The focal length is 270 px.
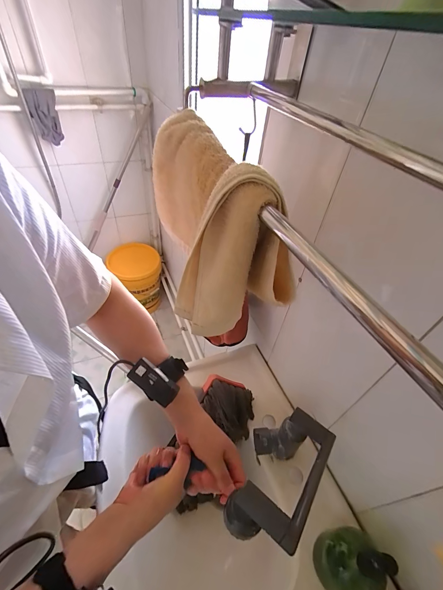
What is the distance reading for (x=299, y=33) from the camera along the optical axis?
32.4 centimetres

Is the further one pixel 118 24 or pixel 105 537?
pixel 118 24

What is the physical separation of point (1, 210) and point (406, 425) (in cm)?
52.1

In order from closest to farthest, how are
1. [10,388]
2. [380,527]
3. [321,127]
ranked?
1. [10,388]
2. [321,127]
3. [380,527]

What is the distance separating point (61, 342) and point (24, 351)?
0.077 metres

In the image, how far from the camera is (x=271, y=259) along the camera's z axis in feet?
0.881

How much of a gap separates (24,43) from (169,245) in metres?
0.961

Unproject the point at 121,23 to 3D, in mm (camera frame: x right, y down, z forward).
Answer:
(-345, -938, 942)

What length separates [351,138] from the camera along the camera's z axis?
243mm

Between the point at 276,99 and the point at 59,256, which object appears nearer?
the point at 59,256

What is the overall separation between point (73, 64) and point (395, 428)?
1430 millimetres

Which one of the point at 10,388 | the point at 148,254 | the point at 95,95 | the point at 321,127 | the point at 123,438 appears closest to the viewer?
the point at 10,388

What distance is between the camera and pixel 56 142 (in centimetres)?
110.8

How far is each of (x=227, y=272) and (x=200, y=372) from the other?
44.2cm

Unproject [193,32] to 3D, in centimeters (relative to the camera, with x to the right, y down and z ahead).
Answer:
(-6.9, -65.3, 67.8)

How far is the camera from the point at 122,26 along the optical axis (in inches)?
37.32

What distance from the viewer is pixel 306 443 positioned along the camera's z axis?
1.894 ft

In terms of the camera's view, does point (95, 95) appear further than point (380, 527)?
Yes

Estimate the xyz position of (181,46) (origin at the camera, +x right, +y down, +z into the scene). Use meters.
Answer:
(-0.108, -0.678, 0.745)

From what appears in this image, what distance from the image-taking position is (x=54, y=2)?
35.21 inches

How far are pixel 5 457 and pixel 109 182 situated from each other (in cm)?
133.7

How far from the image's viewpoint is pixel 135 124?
3.813 feet

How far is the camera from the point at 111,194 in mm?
1368
